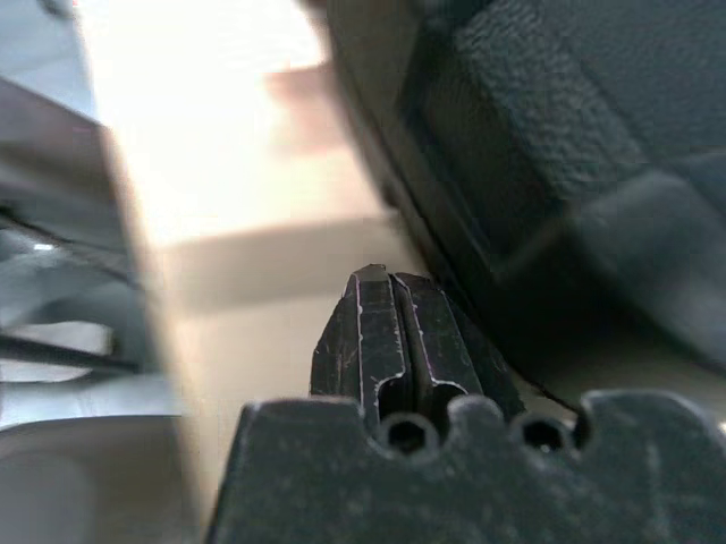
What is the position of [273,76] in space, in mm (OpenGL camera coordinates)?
(-27, 61, -141)

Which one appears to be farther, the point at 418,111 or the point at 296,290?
the point at 296,290

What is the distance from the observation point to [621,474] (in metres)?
0.047

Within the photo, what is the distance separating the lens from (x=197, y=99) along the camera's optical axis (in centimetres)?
13.6

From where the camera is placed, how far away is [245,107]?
0.136 metres

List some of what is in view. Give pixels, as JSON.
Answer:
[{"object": "case", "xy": [590, 135]}]

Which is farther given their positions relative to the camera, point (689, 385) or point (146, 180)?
point (146, 180)

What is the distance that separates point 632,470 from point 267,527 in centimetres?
3.8

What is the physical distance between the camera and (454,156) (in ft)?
0.236

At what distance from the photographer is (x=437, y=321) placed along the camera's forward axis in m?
0.071

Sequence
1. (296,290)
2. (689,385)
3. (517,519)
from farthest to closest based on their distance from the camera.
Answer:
(296,290) > (689,385) > (517,519)

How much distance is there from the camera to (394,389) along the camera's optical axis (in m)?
0.061

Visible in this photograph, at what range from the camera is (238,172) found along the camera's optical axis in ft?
0.414

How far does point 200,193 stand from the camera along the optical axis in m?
0.123

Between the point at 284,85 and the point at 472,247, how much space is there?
0.095 meters

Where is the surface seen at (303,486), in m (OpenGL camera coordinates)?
(-0.006, -0.022, -0.045)

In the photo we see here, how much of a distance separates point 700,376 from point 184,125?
0.134 meters
